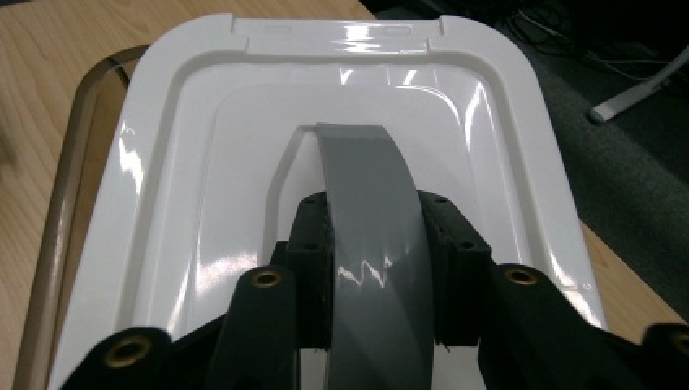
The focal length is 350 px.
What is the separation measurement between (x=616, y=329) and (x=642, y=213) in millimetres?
1192

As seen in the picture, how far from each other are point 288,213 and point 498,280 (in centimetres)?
11.7

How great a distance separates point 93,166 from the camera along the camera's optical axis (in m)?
0.160

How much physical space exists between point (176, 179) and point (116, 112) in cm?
5.4

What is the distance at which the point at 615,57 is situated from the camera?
1557 millimetres

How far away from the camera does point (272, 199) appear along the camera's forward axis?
0.566ft

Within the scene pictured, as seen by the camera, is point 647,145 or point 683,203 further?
point 647,145

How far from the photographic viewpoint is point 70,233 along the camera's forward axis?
0.136 m

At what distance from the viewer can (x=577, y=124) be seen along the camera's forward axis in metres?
1.346

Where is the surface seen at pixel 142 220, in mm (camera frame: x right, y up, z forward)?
(-86, -11, 149)

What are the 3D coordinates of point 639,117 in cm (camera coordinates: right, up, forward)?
(119.1, 31.2, 141.4)

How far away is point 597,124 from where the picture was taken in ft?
4.459

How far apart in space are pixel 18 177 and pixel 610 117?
1.694 meters

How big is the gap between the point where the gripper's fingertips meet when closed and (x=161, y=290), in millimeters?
90

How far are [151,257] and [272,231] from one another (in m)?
0.051

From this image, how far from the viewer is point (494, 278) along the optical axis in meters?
0.069

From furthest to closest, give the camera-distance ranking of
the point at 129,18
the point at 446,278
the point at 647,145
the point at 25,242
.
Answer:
the point at 647,145 > the point at 129,18 > the point at 25,242 > the point at 446,278

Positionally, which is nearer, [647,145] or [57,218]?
[57,218]

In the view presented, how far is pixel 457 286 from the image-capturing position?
0.075 m

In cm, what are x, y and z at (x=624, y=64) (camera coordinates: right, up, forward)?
(122.5, 57.2, 153.0)

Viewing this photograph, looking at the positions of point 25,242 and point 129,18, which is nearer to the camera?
point 25,242

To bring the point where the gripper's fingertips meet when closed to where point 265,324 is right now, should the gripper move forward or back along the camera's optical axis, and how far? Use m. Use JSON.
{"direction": "back", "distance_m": 0.056}

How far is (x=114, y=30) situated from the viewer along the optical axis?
362 millimetres

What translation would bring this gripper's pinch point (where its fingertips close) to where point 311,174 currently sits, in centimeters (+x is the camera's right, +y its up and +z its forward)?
(-2.6, 1.7, 6.8)

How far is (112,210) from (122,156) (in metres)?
0.031

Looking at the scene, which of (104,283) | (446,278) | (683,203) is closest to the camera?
(446,278)

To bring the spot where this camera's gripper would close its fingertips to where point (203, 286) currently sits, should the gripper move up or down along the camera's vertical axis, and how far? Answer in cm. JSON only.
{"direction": "down", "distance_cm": 3.1}
